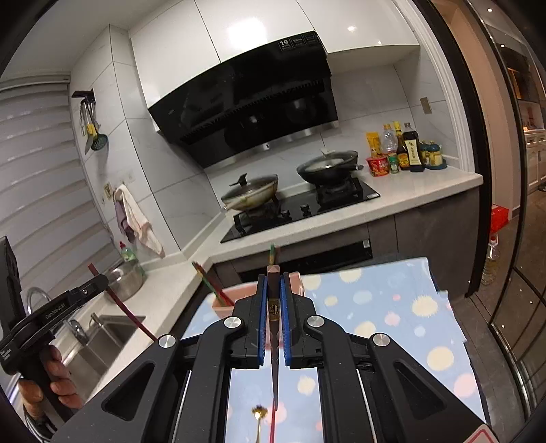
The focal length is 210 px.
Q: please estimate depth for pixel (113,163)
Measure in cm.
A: 78.5 cm
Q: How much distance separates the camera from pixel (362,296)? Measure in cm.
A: 46.3 cm
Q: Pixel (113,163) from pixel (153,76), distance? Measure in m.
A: 0.507 m
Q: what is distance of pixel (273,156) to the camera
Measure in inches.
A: 49.8 in
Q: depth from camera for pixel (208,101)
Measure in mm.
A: 836 mm
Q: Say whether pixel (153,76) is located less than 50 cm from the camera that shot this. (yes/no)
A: no
